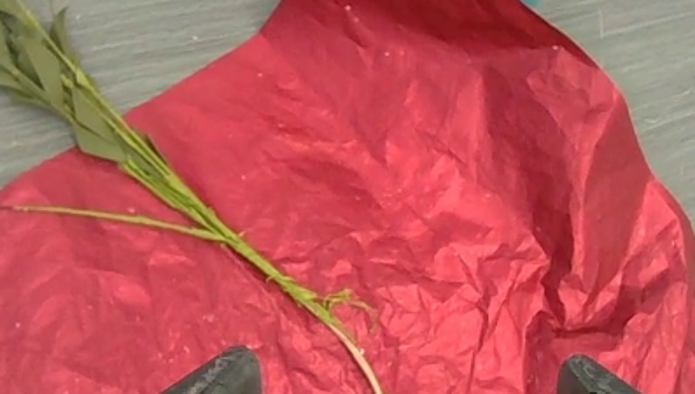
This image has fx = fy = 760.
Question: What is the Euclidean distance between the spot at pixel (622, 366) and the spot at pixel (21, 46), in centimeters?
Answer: About 40.0 cm, straight-line.

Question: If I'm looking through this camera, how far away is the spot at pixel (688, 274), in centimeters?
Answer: The camera is 49.8 cm from the spot at pixel (688, 274).

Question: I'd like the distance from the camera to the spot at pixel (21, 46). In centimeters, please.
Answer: 44.3 cm or so.

